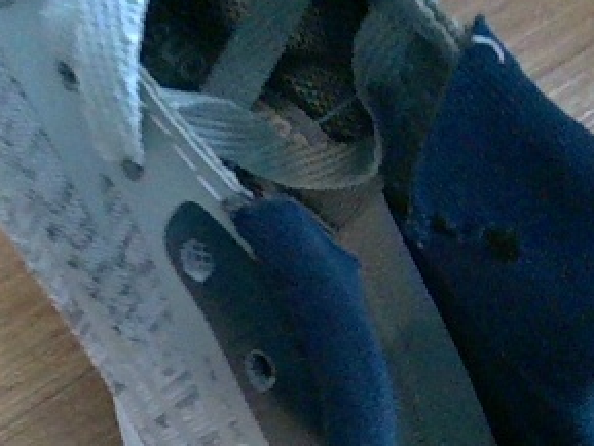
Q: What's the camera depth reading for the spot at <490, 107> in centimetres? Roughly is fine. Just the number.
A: 10
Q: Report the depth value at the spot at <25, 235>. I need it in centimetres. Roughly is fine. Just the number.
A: 12
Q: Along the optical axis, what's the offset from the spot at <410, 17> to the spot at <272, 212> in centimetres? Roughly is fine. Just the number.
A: -2
